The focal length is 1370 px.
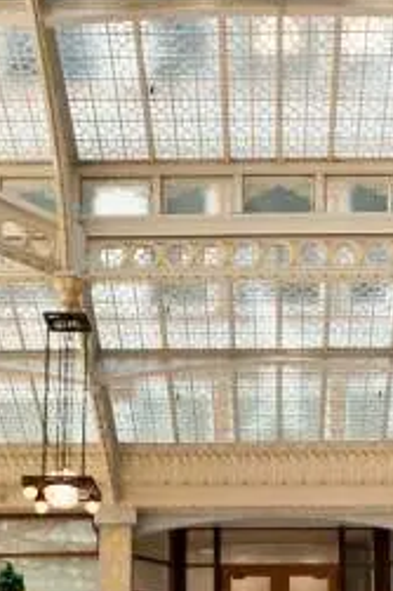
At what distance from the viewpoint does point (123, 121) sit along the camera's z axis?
620 inches

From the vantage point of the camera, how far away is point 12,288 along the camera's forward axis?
56.2ft

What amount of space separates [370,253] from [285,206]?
1146 millimetres

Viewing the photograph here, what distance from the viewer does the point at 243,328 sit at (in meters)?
17.6

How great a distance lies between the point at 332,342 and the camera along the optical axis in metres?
17.7

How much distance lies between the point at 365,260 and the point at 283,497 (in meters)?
4.56

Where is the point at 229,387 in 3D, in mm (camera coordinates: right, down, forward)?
(439, 1224, 18361)

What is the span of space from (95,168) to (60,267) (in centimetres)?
155

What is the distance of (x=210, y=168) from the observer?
1621cm

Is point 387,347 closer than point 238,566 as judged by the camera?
Yes

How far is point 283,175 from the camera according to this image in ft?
53.2

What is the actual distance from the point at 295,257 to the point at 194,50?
2.56 metres

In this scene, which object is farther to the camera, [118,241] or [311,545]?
[311,545]

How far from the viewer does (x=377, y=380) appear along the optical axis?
18141mm

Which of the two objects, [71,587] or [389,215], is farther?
[71,587]

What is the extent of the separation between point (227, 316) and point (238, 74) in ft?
11.6

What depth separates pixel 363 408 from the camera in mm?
18510

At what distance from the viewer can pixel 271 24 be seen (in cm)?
1438

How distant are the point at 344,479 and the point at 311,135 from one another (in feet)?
17.6

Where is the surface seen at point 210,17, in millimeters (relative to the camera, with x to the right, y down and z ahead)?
(149, -2702, 13884)

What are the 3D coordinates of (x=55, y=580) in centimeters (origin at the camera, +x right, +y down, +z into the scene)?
(-201, 401, 1922)
